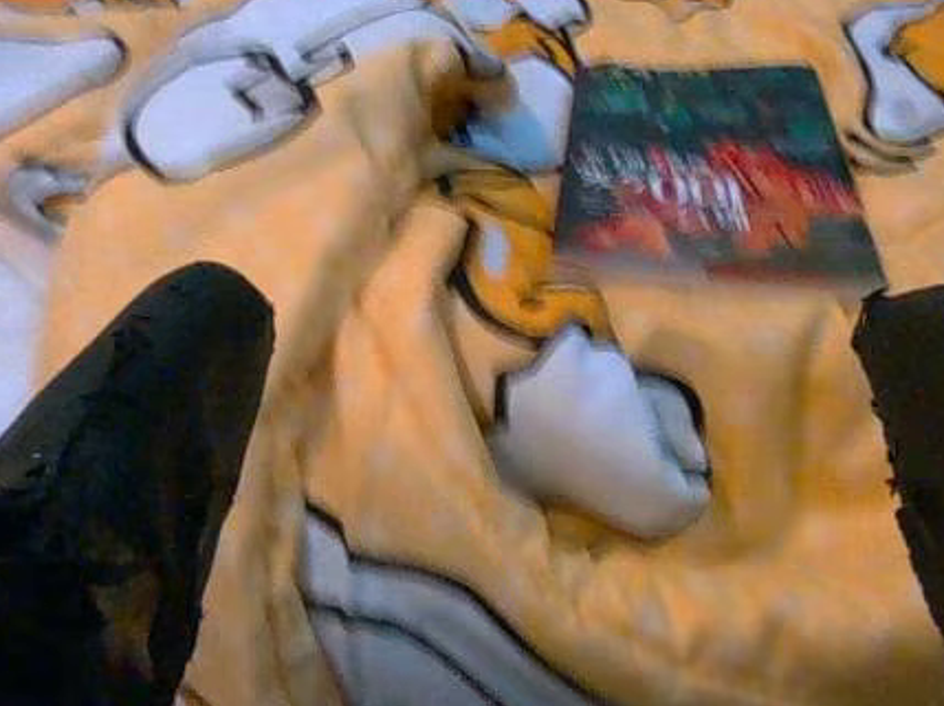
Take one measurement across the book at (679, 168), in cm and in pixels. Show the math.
Physical span ≈ 12.8 cm
Endpoints: (564, 161), (850, 179)
Span in pixels = √((850 − 564)² + (179 − 161)²) = 287 px
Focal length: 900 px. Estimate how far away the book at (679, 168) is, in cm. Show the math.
Depth = focal length × physical span / span in pixels = 900 × 12.8 / 287 = 40.1 cm
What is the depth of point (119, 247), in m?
0.353
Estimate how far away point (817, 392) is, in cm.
32.1
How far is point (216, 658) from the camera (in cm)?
29.3
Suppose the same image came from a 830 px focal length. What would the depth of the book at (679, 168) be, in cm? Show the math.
Depth = focal length × physical span / span in pixels = 830 × 12.8 / 287 = 37.0 cm
